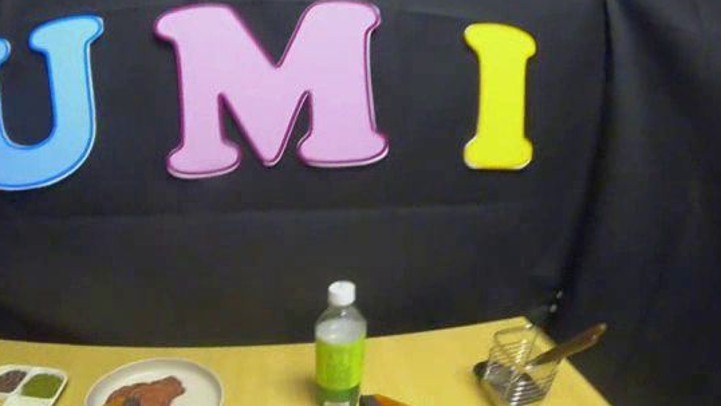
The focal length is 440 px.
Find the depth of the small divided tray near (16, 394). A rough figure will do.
0.45 m

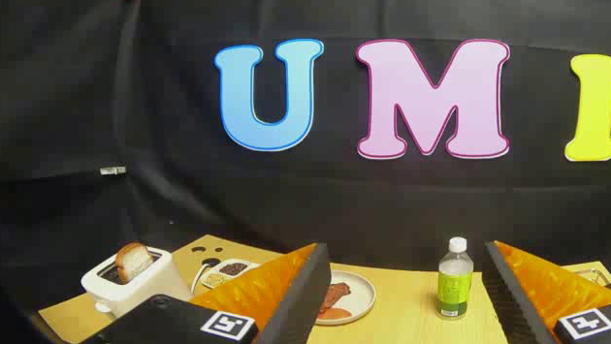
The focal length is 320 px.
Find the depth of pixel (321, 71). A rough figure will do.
0.74 m

